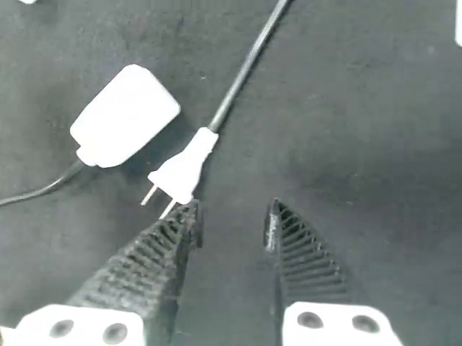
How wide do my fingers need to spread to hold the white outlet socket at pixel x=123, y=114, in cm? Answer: 3.3 cm
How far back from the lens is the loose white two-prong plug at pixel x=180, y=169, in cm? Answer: 16.6 cm
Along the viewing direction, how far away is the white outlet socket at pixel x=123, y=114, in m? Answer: 0.157 m
